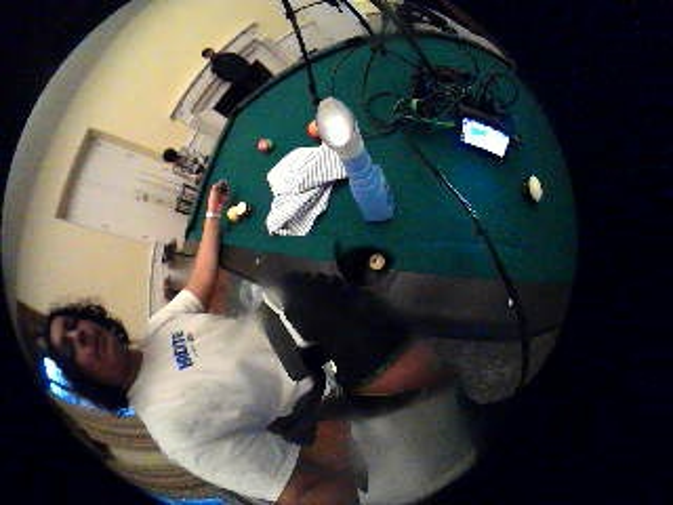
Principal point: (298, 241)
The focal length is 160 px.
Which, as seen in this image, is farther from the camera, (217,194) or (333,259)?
(217,194)

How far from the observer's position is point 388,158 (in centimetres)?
32.6

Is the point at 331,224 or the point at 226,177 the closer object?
the point at 331,224

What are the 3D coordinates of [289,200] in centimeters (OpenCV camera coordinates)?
(-2.3, -10.3, 40.6)

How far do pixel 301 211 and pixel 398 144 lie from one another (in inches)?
11.68

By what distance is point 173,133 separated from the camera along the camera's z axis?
1.948m

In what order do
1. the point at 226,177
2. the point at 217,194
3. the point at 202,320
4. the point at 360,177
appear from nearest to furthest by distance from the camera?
the point at 360,177, the point at 202,320, the point at 217,194, the point at 226,177

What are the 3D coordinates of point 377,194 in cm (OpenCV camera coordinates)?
(12.0, -7.1, 22.7)

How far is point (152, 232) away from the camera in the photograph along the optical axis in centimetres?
212.8

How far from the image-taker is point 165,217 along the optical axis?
230.1 centimetres

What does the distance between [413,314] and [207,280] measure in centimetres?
63.3

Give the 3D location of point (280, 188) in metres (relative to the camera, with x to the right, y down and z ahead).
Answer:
(-0.048, -0.147, 0.434)

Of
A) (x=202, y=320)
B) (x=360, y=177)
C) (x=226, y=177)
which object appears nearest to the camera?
(x=360, y=177)

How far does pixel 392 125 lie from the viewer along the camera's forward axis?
1.049ft

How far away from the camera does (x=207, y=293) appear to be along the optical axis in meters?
0.549

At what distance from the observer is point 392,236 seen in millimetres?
295

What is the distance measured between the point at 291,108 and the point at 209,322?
0.941 meters

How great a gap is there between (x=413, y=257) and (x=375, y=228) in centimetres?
10.3

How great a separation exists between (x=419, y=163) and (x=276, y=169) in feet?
1.253

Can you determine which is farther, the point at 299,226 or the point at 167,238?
the point at 167,238

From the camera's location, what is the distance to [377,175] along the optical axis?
215mm

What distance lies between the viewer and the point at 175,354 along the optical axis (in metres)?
0.282

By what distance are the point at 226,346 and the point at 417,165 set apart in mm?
637
